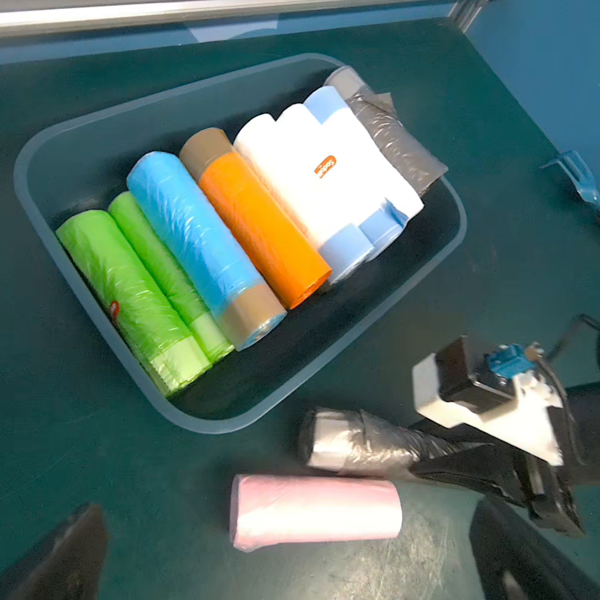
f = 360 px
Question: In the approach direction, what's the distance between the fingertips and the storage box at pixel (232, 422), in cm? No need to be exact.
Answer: 11 cm

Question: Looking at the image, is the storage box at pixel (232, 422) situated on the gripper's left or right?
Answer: Left

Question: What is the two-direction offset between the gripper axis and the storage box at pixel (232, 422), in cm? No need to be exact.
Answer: Left 3 cm; down 8 cm

